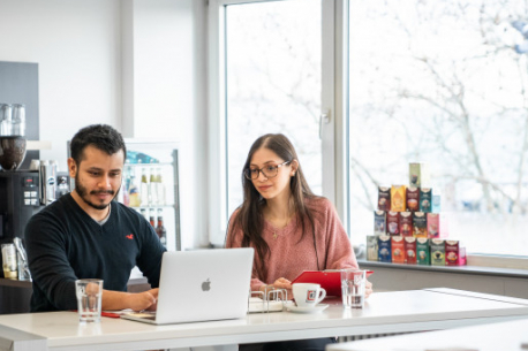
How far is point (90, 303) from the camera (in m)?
2.793
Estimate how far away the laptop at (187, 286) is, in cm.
277.3
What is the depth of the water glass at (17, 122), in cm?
466.0
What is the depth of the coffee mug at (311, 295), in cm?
302.9
